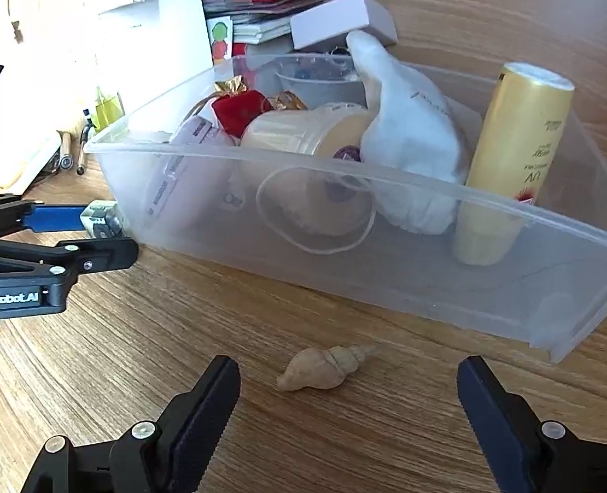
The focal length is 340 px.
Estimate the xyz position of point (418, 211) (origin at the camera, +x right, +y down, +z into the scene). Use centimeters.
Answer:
(3.7, -1.2, 10.5)

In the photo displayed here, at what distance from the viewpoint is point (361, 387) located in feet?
0.42

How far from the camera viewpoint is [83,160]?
300 mm

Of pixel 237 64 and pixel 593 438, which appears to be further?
pixel 237 64

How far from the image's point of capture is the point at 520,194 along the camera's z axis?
0.413 ft

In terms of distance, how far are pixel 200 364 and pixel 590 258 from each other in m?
0.16

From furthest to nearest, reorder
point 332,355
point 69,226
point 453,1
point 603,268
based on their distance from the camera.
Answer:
point 453,1
point 69,226
point 332,355
point 603,268

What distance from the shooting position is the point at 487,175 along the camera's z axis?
0.13 meters

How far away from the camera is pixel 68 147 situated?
31.3cm

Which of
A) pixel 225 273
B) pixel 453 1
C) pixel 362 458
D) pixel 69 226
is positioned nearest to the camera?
pixel 362 458

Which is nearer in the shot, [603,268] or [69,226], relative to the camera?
[603,268]

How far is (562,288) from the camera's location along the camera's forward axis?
98 millimetres

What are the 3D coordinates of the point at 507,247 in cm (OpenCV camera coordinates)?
(6.8, -0.1, 9.9)

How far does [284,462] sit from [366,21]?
0.940 feet

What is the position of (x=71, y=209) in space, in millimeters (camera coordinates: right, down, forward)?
(-166, -30, 199)

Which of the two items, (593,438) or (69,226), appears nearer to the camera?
(593,438)

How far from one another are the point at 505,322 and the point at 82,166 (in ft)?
1.23

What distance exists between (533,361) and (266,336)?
126 millimetres

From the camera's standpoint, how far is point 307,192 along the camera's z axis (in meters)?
0.12

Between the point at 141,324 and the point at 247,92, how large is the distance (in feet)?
0.56

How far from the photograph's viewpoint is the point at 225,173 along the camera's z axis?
12.7 cm

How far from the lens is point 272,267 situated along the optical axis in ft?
0.54

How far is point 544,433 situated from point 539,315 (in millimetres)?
72
